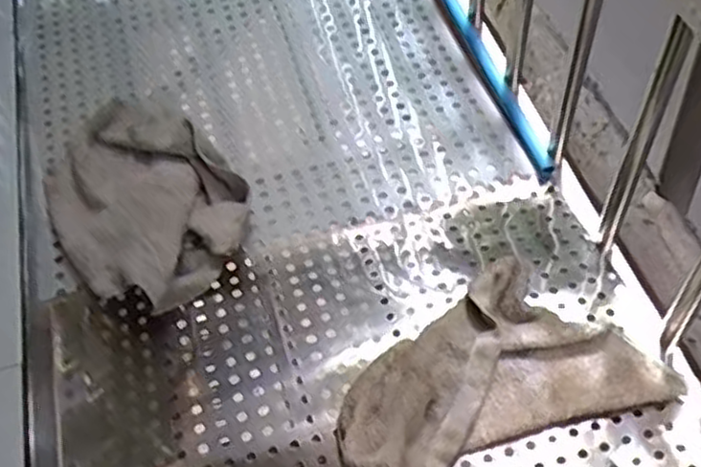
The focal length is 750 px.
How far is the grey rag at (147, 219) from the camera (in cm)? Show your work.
Edge pixels: (73, 136), (211, 287)
Physical span ~ 20.0 cm
Apparent span = sqrt((211 - 73)**2 + (287 - 136)**2) = 205 px
Distance from the camera = focal length * physical span / apparent span = 750 * 20.0 / 205 = 73.2 cm
